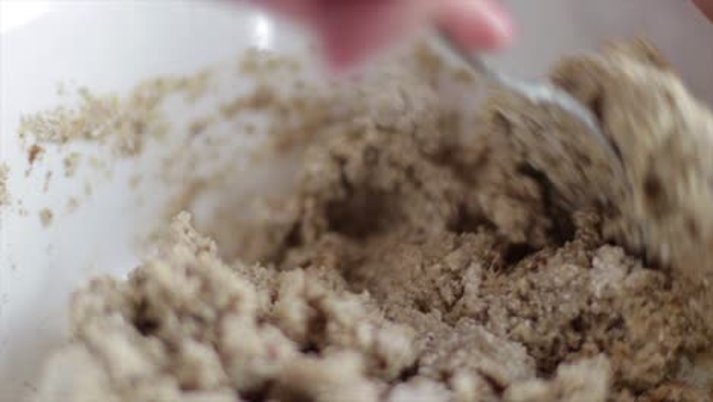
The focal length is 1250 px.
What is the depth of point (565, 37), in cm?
57.0
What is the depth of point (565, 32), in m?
0.57
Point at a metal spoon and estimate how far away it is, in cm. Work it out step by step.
Pixel: (541, 98)
Edge pixels: (436, 31), (628, 181)
Span in pixels = sqrt((628 - 436)**2 + (181 - 31)**2) = 244 px
Real span ~ 9.5 cm
Depth = focal length * real span / span in pixels = 1250 * 9.5 / 244 = 48.7 cm
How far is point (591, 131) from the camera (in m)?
0.49
